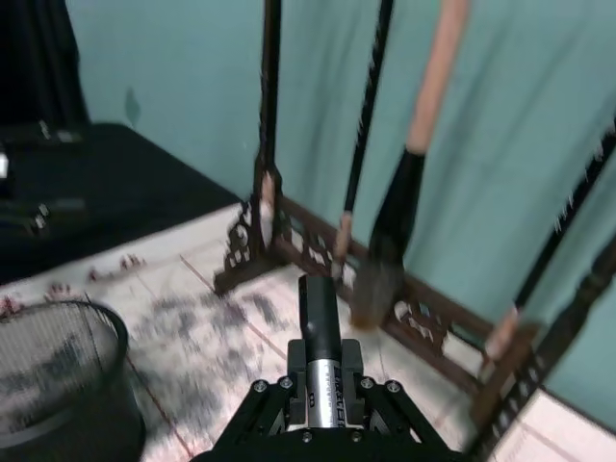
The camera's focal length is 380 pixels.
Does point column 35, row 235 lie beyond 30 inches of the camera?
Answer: no
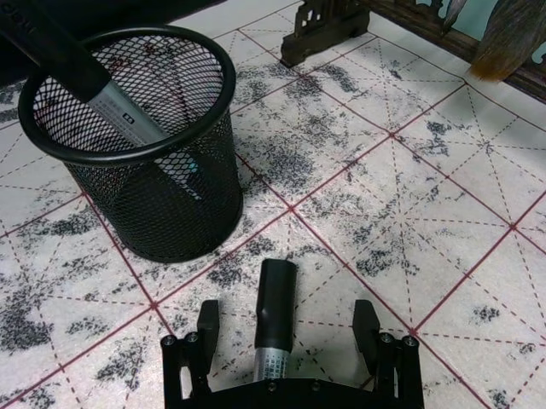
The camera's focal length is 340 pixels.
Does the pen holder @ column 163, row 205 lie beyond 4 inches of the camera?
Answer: yes
